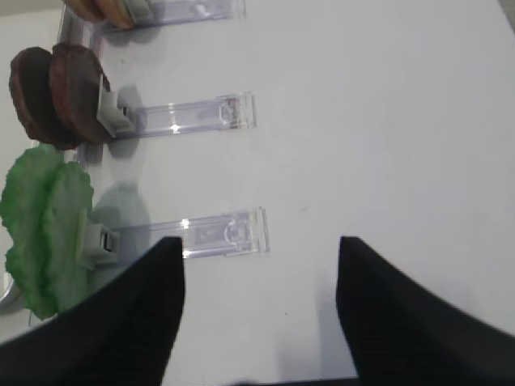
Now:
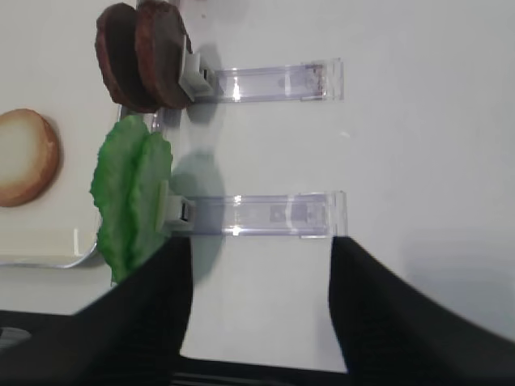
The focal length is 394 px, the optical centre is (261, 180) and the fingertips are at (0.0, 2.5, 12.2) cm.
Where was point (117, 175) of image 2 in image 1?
[28, 196]
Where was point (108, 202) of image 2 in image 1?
[18, 222]
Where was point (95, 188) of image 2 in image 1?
[3, 207]
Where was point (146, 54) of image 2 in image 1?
[60, 90]
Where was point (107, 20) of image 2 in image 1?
[21, 61]
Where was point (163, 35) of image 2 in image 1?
[78, 74]
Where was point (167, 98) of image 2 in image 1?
[84, 131]
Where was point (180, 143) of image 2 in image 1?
[102, 178]
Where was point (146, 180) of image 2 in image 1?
[61, 204]
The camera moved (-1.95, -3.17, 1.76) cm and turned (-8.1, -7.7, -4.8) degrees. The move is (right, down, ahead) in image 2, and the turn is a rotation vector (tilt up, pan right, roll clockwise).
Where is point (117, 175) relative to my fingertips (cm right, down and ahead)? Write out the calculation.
In image 1: (28, 196)
Lens distortion: small
Corrected for the turn = (28, 196) rotated by (8.1, 7.7, 4.8) degrees = (95, 125)
Shift in y = 125 - 175 = -50 px
Pixels from centre = 125 - 180 = -55 px
Depth = (focal length * move down - pixels from centre * move ahead) / shift = (394 * (-3.17) - (-55) * 1.76) / (-50) = (-1248.98 - (-96.8)) / (-50) = -1152.18 / (-50) = 23.0 cm
Right of the camera = (x - centre x) * depth / focal length = (117 - 261) * 23.0 / 394 = -8.4 cm
Down from the camera = (y - centre y) * depth / focal length = (175 - 180) * 23.0 / 394 = -0.3 cm
Offset = (right, down, depth) - fingertips = (-8.4, -0.3, 23.0) - (0.0, 2.5, 12.2) = (-8.4, -2.8, 10.8) cm
Between the fingers? no
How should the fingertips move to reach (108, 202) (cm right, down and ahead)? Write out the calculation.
In image 1: (18, 222)
Lens distortion: small
Corrected for the turn = (18, 222) rotated by (8.1, 7.7, 4.8) degrees = (86, 148)
Shift in y = 148 - 202 = -54 px
Pixels from centre = 148 - 180 = -32 px
Depth = (focal length * move down - pixels from centre * move ahead) / shift = (394 * (-3.17) - (-32) * 1.76) / (-54) = (-1248.98 - (-56.32)) / (-54) = -1192.66 / (-54) = 22.1 cm
Right of the camera = (x - centre x) * depth / focal length = (108 - 261) * 22.1 / 394 = -8.6 cm
Down from the camera = (y - centre y) * depth / focal length = (202 - 180) * 22.1 / 394 = 1.2 cm
Offset = (right, down, depth) - fingertips = (-8.6, 1.2, 22.1) - (0.0, 2.5, 12.2) = (-8.6, -1.3, 9.9) cm
Between the fingers? no
